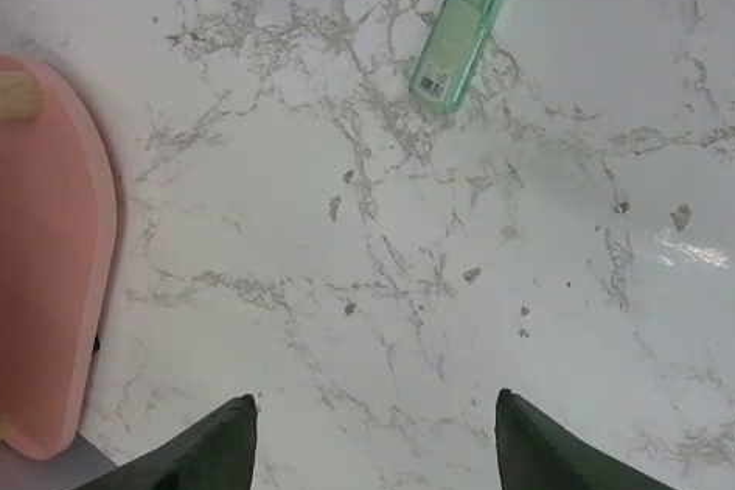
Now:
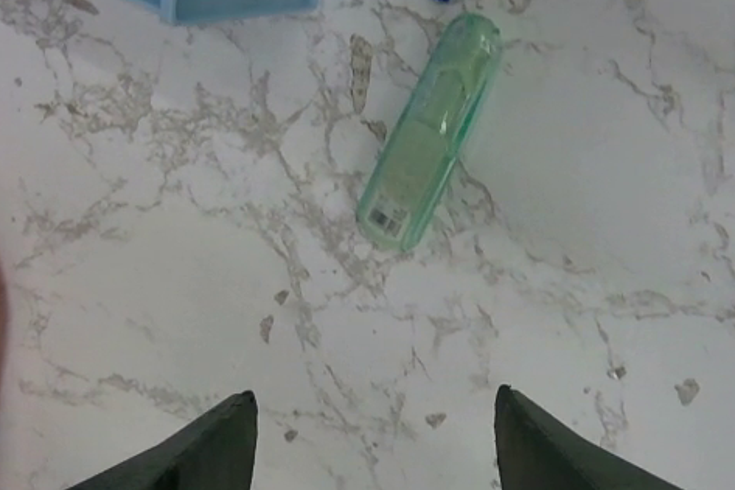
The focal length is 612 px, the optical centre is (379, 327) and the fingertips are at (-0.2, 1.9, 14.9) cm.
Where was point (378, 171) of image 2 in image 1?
[426, 46]
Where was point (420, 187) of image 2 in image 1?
[459, 53]
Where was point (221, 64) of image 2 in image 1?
out of view
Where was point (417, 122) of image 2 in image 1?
out of view
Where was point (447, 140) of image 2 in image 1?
[480, 12]
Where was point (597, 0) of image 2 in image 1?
out of view
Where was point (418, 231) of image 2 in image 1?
[458, 93]
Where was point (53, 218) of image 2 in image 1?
[170, 133]
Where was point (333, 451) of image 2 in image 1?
[385, 320]
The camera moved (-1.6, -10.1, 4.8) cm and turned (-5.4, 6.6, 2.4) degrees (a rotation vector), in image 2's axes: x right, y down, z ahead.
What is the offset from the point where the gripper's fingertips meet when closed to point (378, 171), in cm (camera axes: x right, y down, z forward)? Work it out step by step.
Same point in image 1: (426, 46)
Lens distortion: small
With the camera's turn undone = (426, 46) rotated by (5.4, -6.6, -2.4) degrees = (342, -27)
Disparity in y = -27 − 171 = -198 px
Pixels from centre = -27 − 327 = -354 px
Depth = (focal length × move down − pixels from centre × move ahead) / disparity = (612 × (-10.1) − (-354) × 4.8) / (-198) = (-6181.2 − (-1699.2)) / (-198) = -4482 / (-198) = 22.6 cm
Right of the camera = (x − centre x) × depth / focal length = (378 − 379) × 22.6 / 612 = 0.0 cm
Down from the camera = (y − centre y) × depth / focal length = (171 − 327) × 22.6 / 612 = -5.8 cm
From the fingertips = (right, down, depth) − fingertips = (0.0, -5.8, 22.6) − (-0.2, 1.9, 14.9) = (0.2, -7.7, 7.7) cm
Between the fingers? no
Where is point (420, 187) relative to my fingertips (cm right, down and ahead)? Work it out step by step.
Same point in image 1: (459, 53)
Lens distortion: small
With the camera's turn undone = (459, 53) rotated by (5.4, -6.6, -2.4) degrees = (377, -19)
Disparity in y = -19 − 187 = -206 px
Pixels from centre = -19 − 327 = -346 px
Depth = (focal length × move down − pixels from centre × move ahead) / disparity = (612 × (-10.1) − (-346) × 4.8) / (-206) = (-6181.2 − (-1660.8)) / (-206) = -4520.4 / (-206) = 21.9 cm
Right of the camera = (x − centre x) × depth / focal length = (420 − 379) × 21.9 / 612 = 1.5 cm
Down from the camera = (y − centre y) × depth / focal length = (187 − 327) × 21.9 / 612 = -5.0 cm
From the fingertips = (right, down, depth) − fingertips = (1.5, -5.0, 21.9) − (-0.2, 1.9, 14.9) = (1.7, -6.9, 7.0) cm
Between the fingers? no
